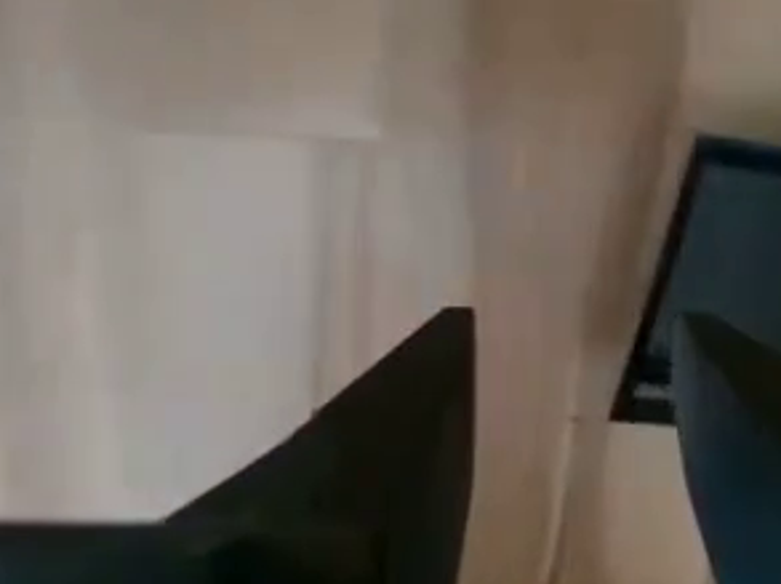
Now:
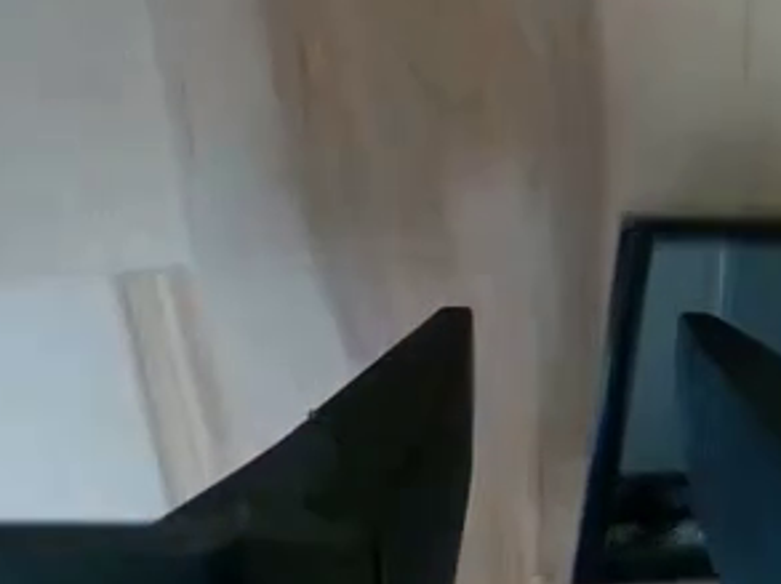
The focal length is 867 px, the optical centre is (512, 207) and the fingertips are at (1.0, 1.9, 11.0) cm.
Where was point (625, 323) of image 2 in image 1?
[676, 221]
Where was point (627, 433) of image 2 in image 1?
[660, 315]
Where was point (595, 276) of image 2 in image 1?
[659, 180]
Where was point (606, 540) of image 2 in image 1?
[634, 395]
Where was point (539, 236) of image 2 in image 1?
[623, 148]
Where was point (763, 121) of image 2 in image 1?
out of view
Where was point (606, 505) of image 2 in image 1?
[637, 370]
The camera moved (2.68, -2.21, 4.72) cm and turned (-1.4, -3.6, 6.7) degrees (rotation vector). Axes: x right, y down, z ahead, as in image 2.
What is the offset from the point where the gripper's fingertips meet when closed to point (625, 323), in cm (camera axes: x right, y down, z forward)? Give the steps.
Match in image 1: (676, 221)
Lens distortion: small
Without the rotation = (676, 221) rotated by (1.4, 3.6, -6.7) degrees = (732, 177)
Parallax in y = 177 − 323 = -146 px
Pixels from centre = 177 − 207 = -30 px
Depth = (focal length × move down − pixels from centre × move ahead) ÷ parallax = (867 × (-2.21) − (-30) × 4.72) ÷ (-146) = (-1916.07 − (-141.6)) ÷ (-146) = -1774.47 ÷ (-146) = 12.2 cm
Right of the camera = (x − centre x) × depth ÷ focal length = (625 − 512) × 12.2 ÷ 867 = 1.6 cm
Down from the camera = (y − centre y) × depth ÷ focal length = (323 − 207) × 12.2 ÷ 867 = 1.6 cm
Offset = (right, down, depth) − fingertips = (1.6, 1.6, 12.2) − (1.0, 1.9, 11.0) = (0.6, -0.3, 1.2) cm
Between the fingers? maybe
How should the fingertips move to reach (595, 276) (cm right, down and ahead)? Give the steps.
Match in image 1: (659, 180)
Lens distortion: small
Without the rotation = (659, 180) rotated by (1.4, 3.6, -6.7) degrees = (710, 138)
Parallax in y = 138 − 276 = -138 px
Pixels from centre = 138 − 207 = -69 px
Depth = (focal length × move down − pixels from centre × move ahead) ÷ parallax = (867 × (-2.21) − (-69) × 4.72) ÷ (-138) = (-1916.07 − (-325.68)) ÷ (-138) = -1590.39 ÷ (-138) = 11.5 cm
Right of the camera = (x − centre x) × depth ÷ focal length = (595 − 512) × 11.5 ÷ 867 = 1.1 cm
Down from the camera = (y − centre y) × depth ÷ focal length = (276 − 207) × 11.5 ÷ 867 = 0.9 cm
Offset = (right, down, depth) − fingertips = (1.1, 0.9, 11.5) − (1.0, 1.9, 11.0) = (0.1, -1.0, 0.5) cm
Between the fingers? maybe
